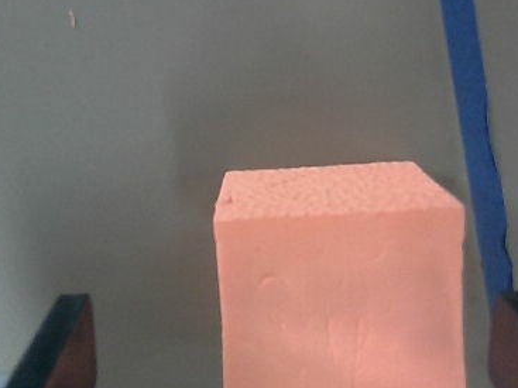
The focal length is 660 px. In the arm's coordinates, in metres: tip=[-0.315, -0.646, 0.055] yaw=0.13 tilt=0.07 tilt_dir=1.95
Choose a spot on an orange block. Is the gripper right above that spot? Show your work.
Orange block: at (340, 315)
Going straight down, the gripper lands at: (290, 310)
Gap right in the picture ≈ 0.012 m
Gap up in the picture ≈ 0.000 m
Picture right, in the arm's axes = (cos(yaw), sin(yaw)) = (cos(0.13), sin(0.13)) = (0.992, 0.130)
Picture up, in the arm's axes = (-sin(yaw), cos(yaw)) = (-0.130, 0.992)
Move = gap right × picture right + gap up × picture up = 0.012 × (0.992, 0.130) + 0.000 × (-0.130, 0.992) = (0.012, 0.002) m
New position = tip + move = (-0.315, -0.646) + (0.012, 0.002) = (-0.303, -0.644) m
Distance to move = √(0.012² + 0.002²) = 0.012 m
Lined up (within 0.02 m)? 0.012 < 0.02, so yes
